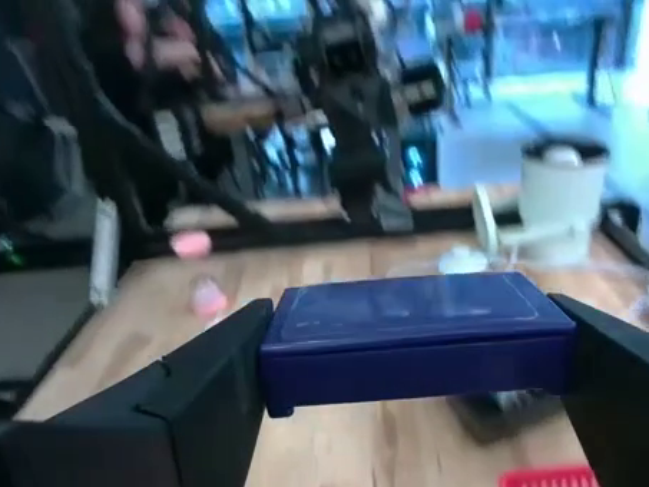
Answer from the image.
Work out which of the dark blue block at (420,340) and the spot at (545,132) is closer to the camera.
The dark blue block at (420,340), I think.

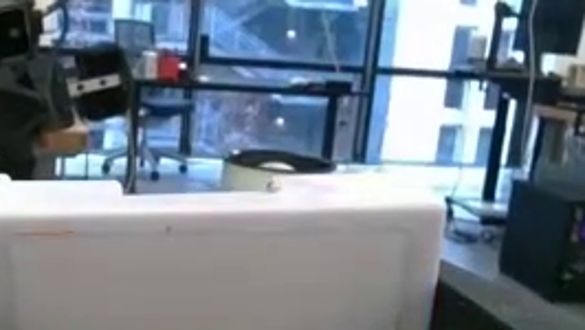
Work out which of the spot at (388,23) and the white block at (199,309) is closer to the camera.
The white block at (199,309), I think.

